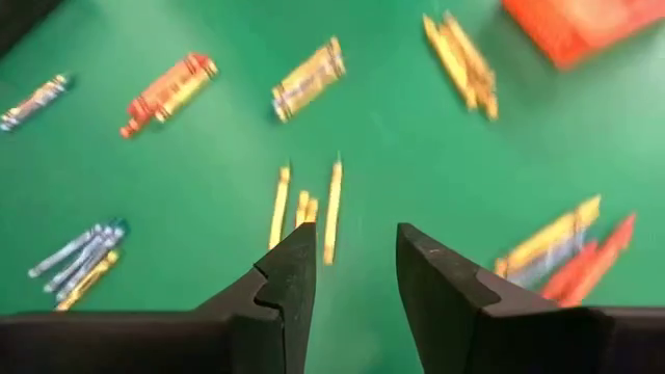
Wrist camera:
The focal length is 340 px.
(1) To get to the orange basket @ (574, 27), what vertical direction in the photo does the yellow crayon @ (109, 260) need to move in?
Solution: up
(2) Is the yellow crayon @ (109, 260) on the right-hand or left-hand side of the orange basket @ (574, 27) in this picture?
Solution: left
